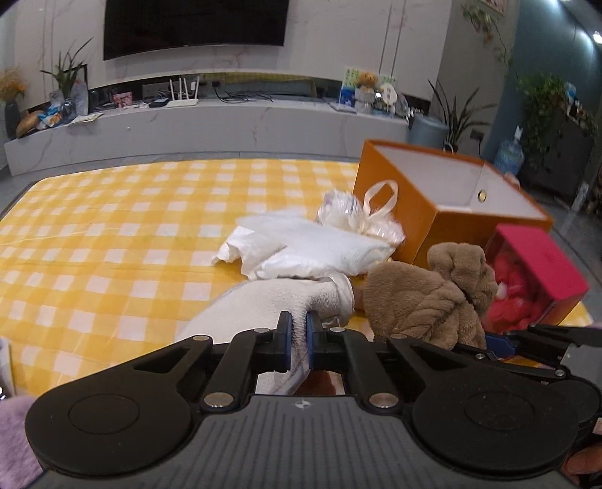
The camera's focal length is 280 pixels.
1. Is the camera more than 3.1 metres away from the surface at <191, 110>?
no
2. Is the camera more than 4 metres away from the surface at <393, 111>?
no
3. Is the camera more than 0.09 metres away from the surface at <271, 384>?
yes
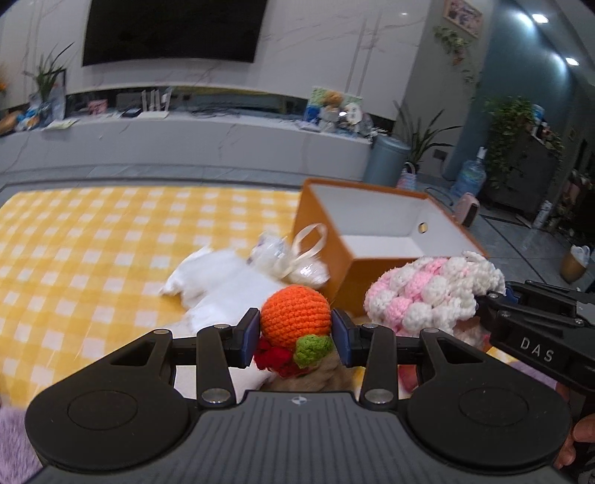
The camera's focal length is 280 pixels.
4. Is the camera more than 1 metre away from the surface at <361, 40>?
yes
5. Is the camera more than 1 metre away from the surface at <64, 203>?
no
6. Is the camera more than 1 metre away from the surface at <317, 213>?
no
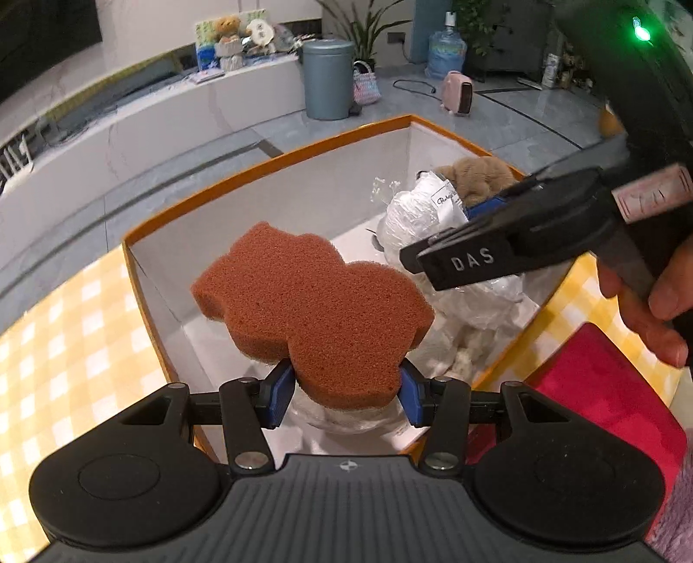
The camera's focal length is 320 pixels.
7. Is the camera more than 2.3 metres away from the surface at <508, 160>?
no
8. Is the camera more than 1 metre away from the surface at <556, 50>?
yes
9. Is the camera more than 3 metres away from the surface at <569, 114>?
no
